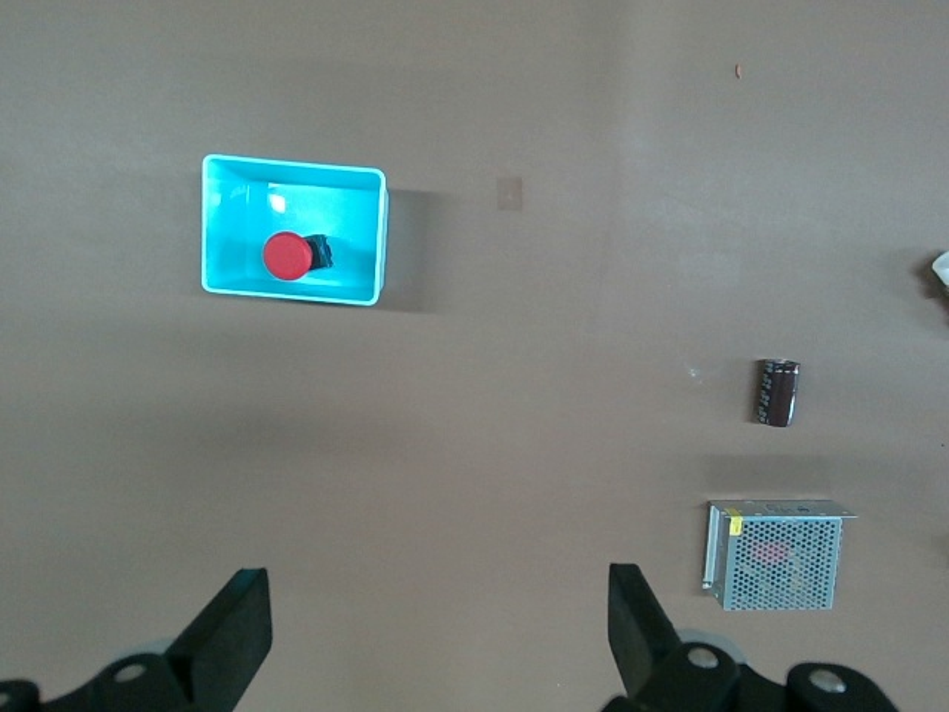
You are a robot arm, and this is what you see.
Distance from the end of the fingers to the red button at pixel (288, 252), please. Measure in mm. Number only.
Answer: 360
